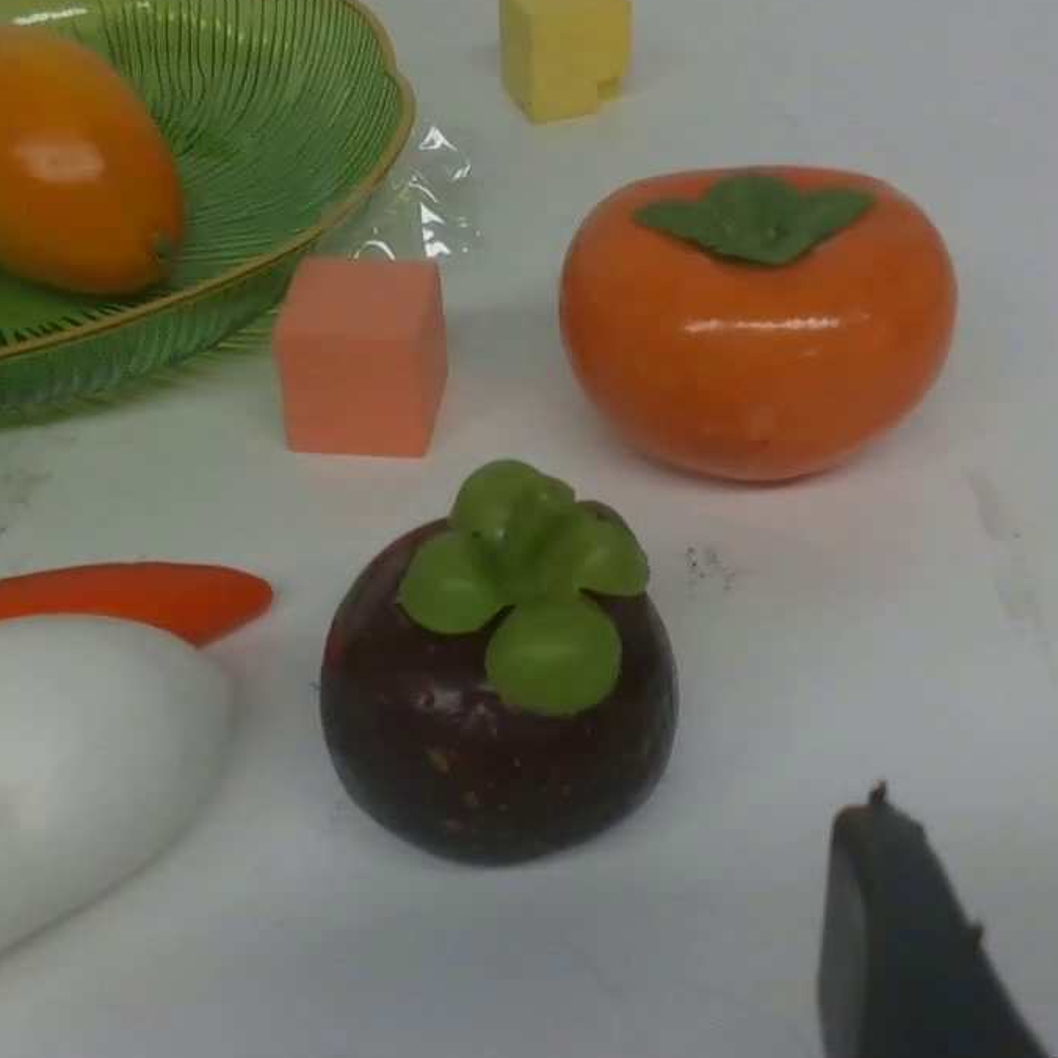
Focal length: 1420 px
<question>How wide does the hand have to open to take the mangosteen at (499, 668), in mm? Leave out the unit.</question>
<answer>64</answer>
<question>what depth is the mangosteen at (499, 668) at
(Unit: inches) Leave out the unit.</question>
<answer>8.8</answer>
